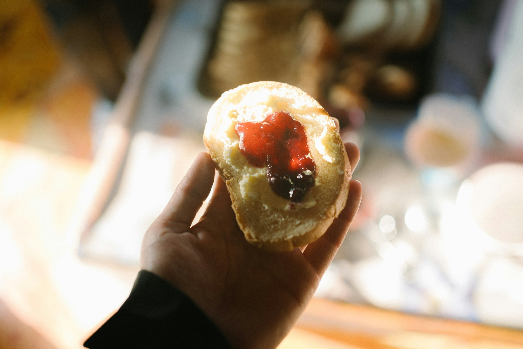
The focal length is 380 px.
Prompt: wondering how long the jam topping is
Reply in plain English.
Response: My estimate is 4.5 cm.

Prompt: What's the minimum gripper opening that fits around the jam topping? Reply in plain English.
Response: I'd estimate 3.1 cm.

